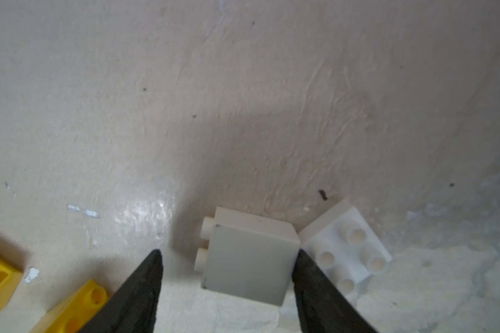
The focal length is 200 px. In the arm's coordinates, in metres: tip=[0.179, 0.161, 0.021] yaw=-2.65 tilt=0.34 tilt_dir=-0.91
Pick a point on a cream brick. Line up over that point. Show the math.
Cream brick: at (247, 263)
Going straight down, the gripper lands at: (226, 267)
Error right in the image ≈ 0.010 m
Error up in the image ≈ 0.005 m
Image right, in the arm's axes = (cos(yaw), sin(yaw)) = (cos(-2.65), sin(-2.65)) = (-0.882, -0.472)
Image up, in the arm's axes = (-sin(yaw), cos(yaw)) = (0.472, -0.882)
Move = error right × image right + error up × image up = 0.010 × (-0.882, -0.472) + 0.005 × (0.472, -0.882) = (-0.006, -0.009) m
Target = tip + move = (0.179, 0.161) + (-0.006, -0.009) = (0.173, 0.152) m
Distance to move = √((-0.006)² + (-0.009)²) = 0.011 m
Lined up before moving (within 0.02 m)? 0.011 < 0.02, so yes
